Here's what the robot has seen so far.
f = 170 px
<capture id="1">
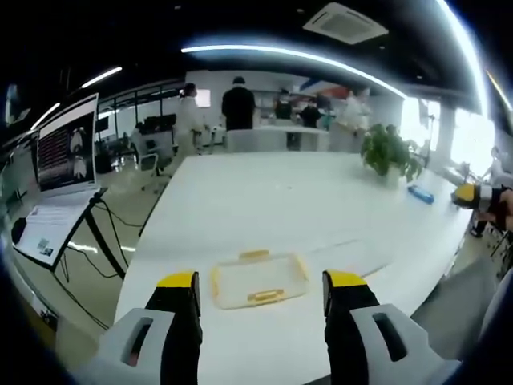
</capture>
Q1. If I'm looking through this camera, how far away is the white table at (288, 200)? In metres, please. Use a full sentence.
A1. The estimated depth of the white table at (288, 200) from the camera is 0.599 meters.

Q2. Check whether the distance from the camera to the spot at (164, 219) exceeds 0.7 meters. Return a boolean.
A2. False

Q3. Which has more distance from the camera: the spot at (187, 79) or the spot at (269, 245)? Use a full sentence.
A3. Given the spot at (269, 245) and the spot at (187, 79), the farther one from the lens is the spot at (187, 79).

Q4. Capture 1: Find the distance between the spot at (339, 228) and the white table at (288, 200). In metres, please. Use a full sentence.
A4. The spot at (339, 228) and the white table at (288, 200) are 0.210 meters apart.

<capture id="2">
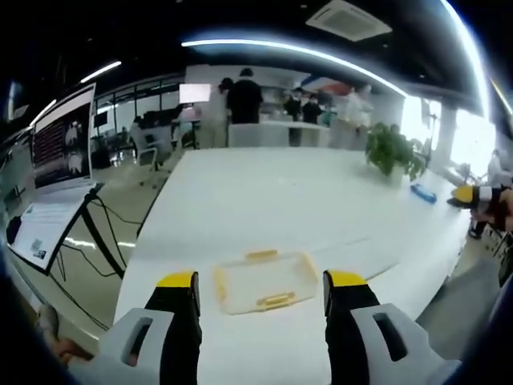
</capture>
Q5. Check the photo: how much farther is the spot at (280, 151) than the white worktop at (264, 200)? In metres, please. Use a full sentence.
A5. Relative to the camera, the spot at (280, 151) is deeper than the white worktop at (264, 200) by 0.595 meters.

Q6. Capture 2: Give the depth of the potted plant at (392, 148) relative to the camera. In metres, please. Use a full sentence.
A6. Looking through the camera, the potted plant at (392, 148) is about 0.615 meters away.

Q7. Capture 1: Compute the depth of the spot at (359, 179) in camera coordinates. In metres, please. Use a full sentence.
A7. From the lens, the spot at (359, 179) is about 0.796 meters away.

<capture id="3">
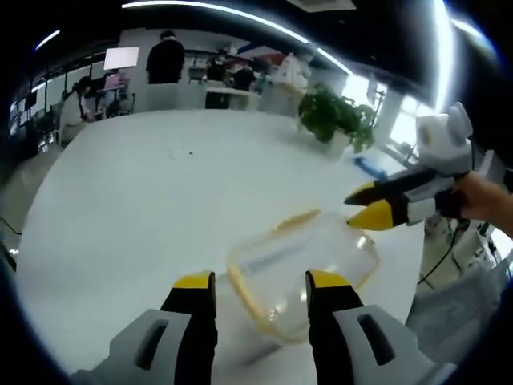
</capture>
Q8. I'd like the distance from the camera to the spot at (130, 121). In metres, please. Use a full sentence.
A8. The image puts the spot at (130, 121) at a depth of 0.595 meters.

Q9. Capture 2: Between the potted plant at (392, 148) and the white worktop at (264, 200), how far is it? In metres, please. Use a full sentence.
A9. distance from the white worktop at (264, 200) to the potted plant at (392, 148) is roughly 0.662 meters

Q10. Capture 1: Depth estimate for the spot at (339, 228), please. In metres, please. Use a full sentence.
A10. The distance from the camera to the spot at (339, 228) is 0.450 meters.

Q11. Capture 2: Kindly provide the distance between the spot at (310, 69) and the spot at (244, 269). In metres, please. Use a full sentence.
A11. distance from the spot at (310, 69) to the spot at (244, 269) is roughly 4.647 meters

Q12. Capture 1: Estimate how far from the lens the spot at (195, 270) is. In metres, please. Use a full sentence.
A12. Relative to the camera, the spot at (195, 270) sits at a depth of 0.320 meters.

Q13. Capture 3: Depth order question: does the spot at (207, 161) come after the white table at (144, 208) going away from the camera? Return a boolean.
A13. True

